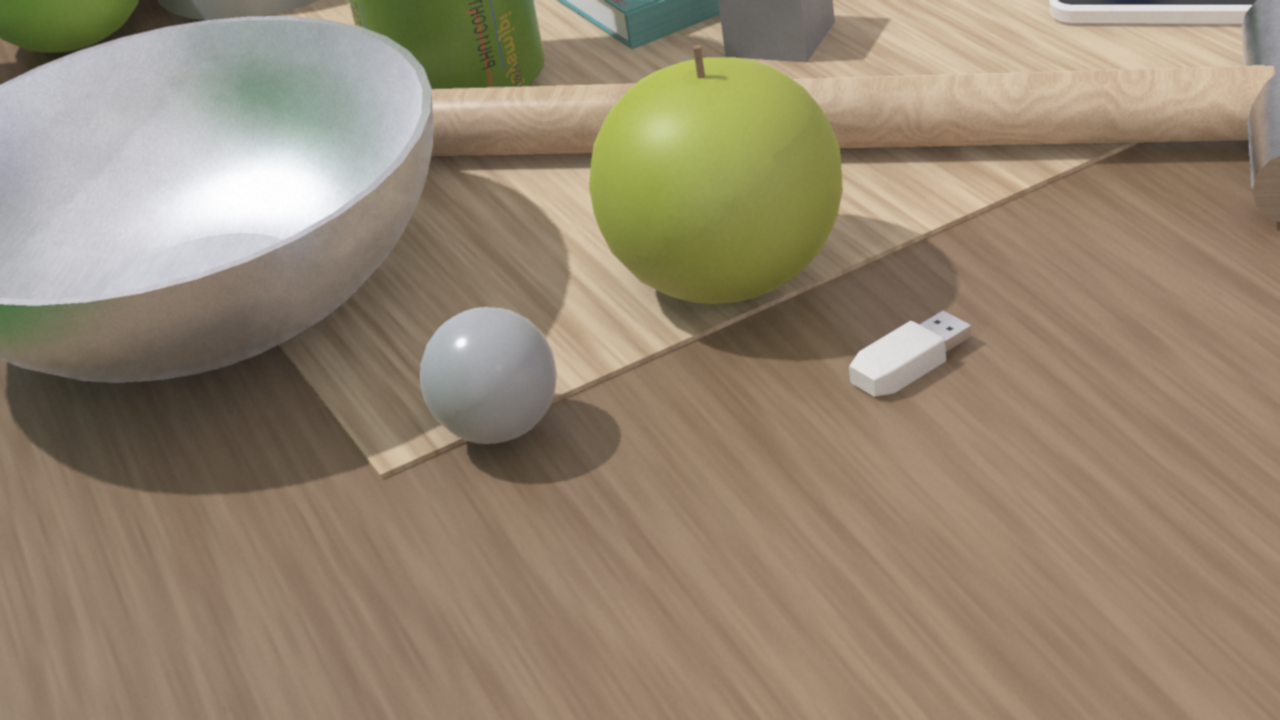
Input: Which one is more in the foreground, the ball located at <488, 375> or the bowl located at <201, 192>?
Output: ball
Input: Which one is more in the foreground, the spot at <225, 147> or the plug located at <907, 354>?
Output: plug located at <907, 354>
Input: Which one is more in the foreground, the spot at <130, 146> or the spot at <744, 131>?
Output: spot at <744, 131>
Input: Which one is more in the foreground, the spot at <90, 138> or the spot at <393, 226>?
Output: spot at <393, 226>
